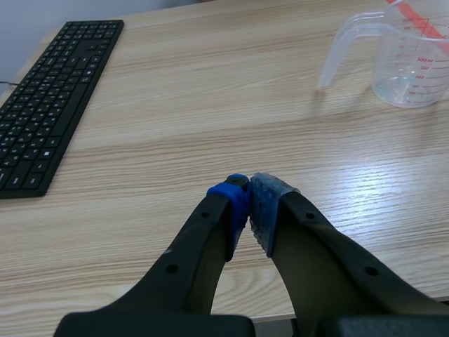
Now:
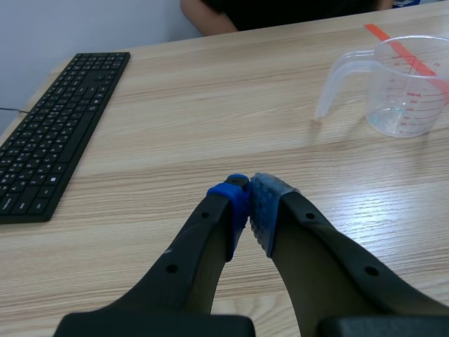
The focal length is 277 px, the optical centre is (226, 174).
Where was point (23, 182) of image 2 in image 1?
[16, 157]
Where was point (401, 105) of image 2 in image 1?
[410, 74]
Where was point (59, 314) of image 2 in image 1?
[59, 287]
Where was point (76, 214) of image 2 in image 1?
[72, 189]
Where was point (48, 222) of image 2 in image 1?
[43, 197]
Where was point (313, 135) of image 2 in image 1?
[316, 106]
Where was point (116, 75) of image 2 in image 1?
[110, 44]
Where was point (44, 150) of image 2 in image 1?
[36, 124]
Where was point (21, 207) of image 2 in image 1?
[14, 182]
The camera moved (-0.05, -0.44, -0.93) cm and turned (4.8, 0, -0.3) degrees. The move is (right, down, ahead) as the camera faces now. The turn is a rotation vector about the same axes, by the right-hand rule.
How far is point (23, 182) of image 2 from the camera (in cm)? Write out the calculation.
Same point in image 1: (16, 157)
Lens distortion: small
Without the rotation = (16, 157) rotated by (-4.8, 0, 0.3) degrees = (16, 179)
Disparity in x = 16 - 23 = -7 px, too small to triangulate
Estimated depth ~ 32.1 cm
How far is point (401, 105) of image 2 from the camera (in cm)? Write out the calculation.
Same point in image 1: (410, 74)
Lens distortion: small
Without the rotation = (410, 74) rotated by (-4.8, 0, 0.3) degrees = (406, 100)
Disparity in x = 406 - 401 = 5 px, too small to triangulate
Estimated depth ~ 28.3 cm
